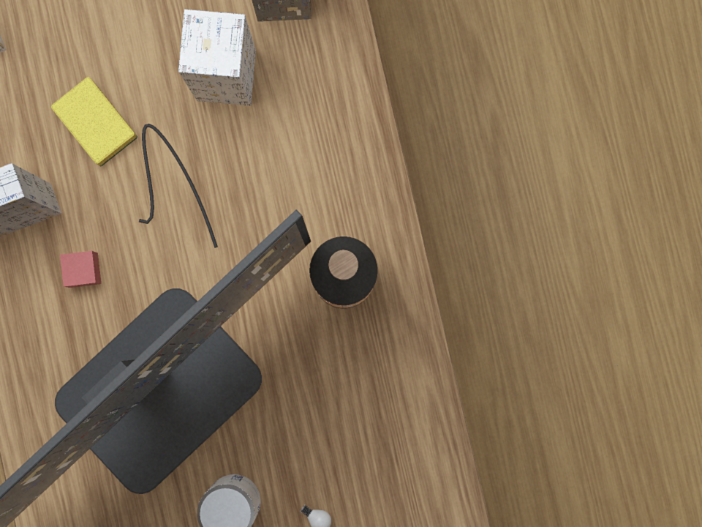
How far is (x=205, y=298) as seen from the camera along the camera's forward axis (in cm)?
119.9

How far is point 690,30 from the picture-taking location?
2.329 meters

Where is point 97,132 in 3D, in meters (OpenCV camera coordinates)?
(-0.312, -0.162, 1.642)

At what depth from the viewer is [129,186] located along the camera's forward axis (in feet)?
5.471

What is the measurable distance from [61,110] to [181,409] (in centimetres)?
39.7

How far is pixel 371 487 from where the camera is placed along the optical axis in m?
1.648

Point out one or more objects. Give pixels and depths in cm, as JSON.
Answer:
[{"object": "cube", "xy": [80, 269], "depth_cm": 162.2}]

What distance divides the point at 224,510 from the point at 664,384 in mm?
1033

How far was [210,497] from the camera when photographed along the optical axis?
1.525 m

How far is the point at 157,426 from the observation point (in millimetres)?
1641

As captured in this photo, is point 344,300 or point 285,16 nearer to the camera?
point 344,300

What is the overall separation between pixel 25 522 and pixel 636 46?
132.9cm

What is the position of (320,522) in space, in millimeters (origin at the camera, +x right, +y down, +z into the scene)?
(-37, 314, 1619)

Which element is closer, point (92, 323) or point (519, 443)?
point (92, 323)

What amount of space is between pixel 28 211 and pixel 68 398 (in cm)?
24.3

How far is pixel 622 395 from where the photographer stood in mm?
2293

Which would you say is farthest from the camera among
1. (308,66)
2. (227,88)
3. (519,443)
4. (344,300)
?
(519,443)

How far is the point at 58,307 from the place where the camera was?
165.9 cm
